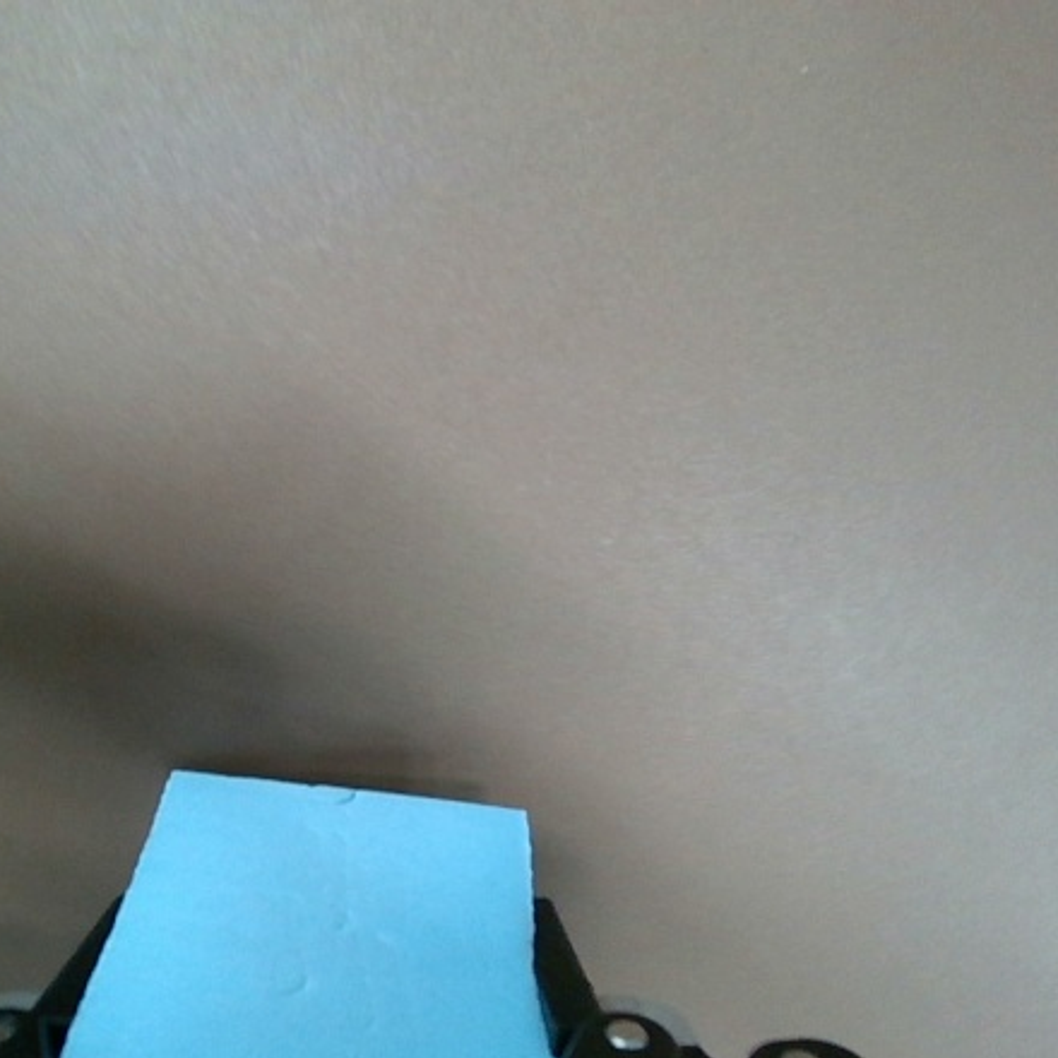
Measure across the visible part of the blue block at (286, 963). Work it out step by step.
Real size ≈ 5.7 cm
Endpoints: (99, 963), (530, 963)
Size in the image = 530 - 99 = 431 px
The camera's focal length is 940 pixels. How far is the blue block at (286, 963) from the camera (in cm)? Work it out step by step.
Depth = focal length · real size / size in the image = 940 · 5.7 / 431 = 12.4 cm
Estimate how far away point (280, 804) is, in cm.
15.2
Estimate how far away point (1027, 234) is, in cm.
14.9
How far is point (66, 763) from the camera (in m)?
0.159
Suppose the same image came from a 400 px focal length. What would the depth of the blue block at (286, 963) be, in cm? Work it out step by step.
Depth = focal length · real size / size in the image = 400 · 5.7 / 431 = 5.3 cm
